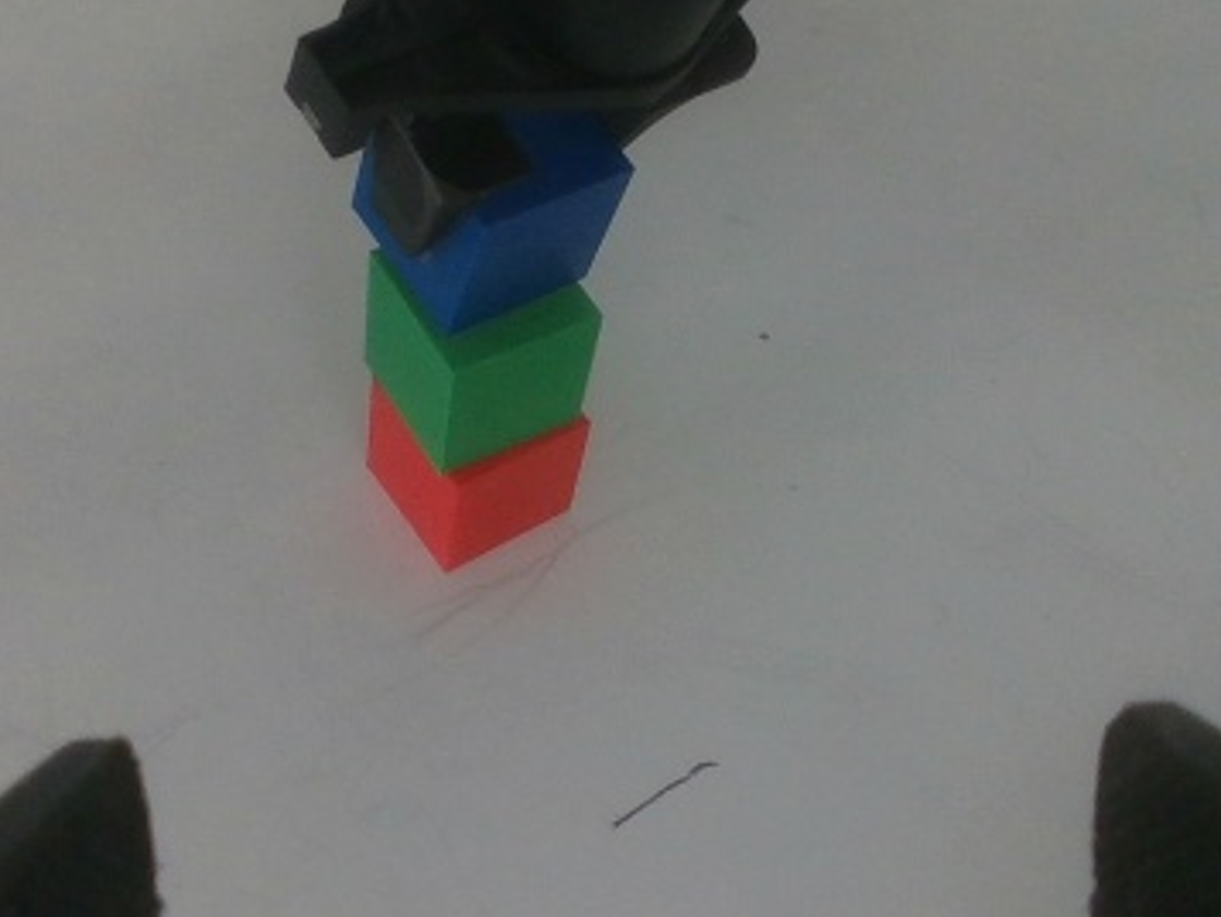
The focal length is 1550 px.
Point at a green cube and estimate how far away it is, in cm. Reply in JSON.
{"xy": [483, 384], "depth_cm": 44.3}
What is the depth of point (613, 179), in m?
0.395
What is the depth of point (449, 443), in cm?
46.2
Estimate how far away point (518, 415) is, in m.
0.470
